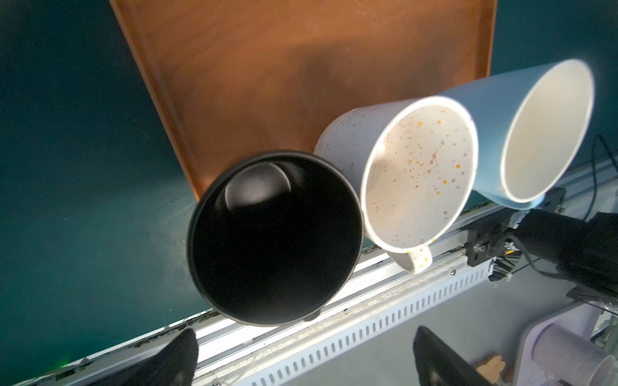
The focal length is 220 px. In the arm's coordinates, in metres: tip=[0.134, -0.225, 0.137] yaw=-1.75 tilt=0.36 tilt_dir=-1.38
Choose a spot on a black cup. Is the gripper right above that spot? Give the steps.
Black cup: pixel (273, 223)
Where the gripper would land: (260, 226)
Error right in the image: about 0.013 m
Error up in the image: about 0.001 m
Image right, in the arm's axes = (cos(yaw), sin(yaw)) = (cos(-1.75), sin(-1.75)) = (-0.178, -0.984)
Image up, in the arm's axes = (-sin(yaw), cos(yaw)) = (0.984, -0.178)
Move = error right * image right + error up * image up = 0.013 * (-0.178, -0.984) + 0.001 * (0.984, -0.178) = (-0.001, -0.013) m
New position = tip + move = (0.134, -0.225) + (-0.001, -0.013) = (0.133, -0.238) m
Length of the move = sqrt((-0.001)^2 + (-0.013)^2) = 0.013 m
Lined up (within 0.02 m)? 0.013 < 0.02, so yes
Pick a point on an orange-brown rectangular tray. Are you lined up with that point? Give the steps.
Orange-brown rectangular tray: pixel (254, 70)
Where the gripper would land: (260, 226)
Error right in the image: about 0.005 m, ignoring height (the point only appears left of the landing spot because of the viewpoint)
Error up in the image: about 0.120 m
Image right, in the arm's axes = (cos(yaw), sin(yaw)) = (cos(-1.75), sin(-1.75)) = (-0.178, -0.984)
Image up, in the arm's axes = (-sin(yaw), cos(yaw)) = (0.984, -0.178)
Move = error right * image right + error up * image up = 0.005 * (-0.178, -0.984) + 0.120 * (0.984, -0.178) = (0.117, -0.026) m
New position = tip + move = (0.134, -0.225) + (0.117, -0.026) = (0.251, -0.251) m
Length of the move = sqrt(0.117^2 + (-0.026)^2) = 0.120 m
Lined up (within 0.02 m)? 0.120 >= 0.02, so no
